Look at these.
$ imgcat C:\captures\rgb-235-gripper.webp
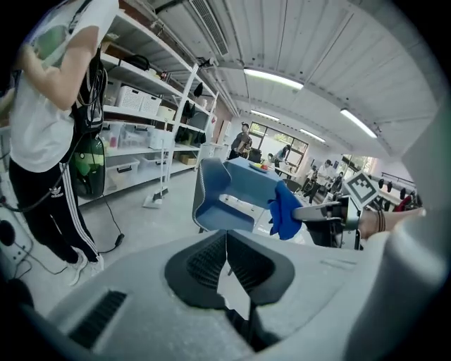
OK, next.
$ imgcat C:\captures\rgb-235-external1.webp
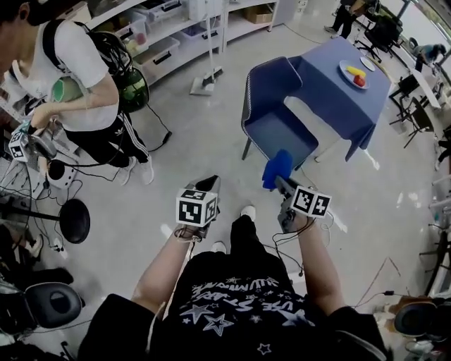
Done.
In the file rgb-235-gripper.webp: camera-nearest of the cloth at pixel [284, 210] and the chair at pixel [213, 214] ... the cloth
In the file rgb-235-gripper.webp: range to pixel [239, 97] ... 3.79 meters
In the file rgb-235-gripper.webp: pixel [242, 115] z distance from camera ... 5.12 meters
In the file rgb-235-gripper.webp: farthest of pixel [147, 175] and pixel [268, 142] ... pixel [268, 142]
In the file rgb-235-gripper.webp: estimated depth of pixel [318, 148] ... 4.65 meters
